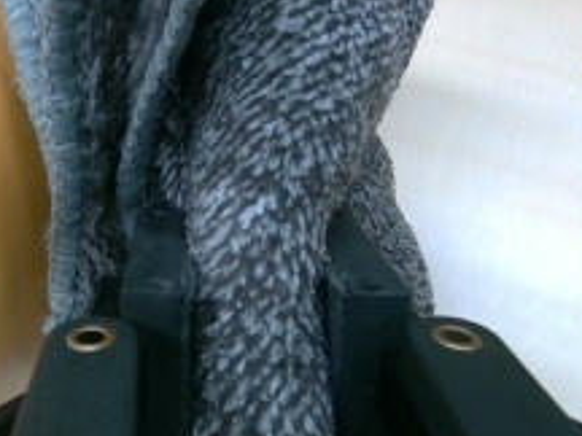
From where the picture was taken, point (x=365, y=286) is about 7.7 cm away.
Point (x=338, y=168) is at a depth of 8.3 cm.
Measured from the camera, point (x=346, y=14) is 8.2 cm away.
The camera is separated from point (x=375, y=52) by 8.4 cm.
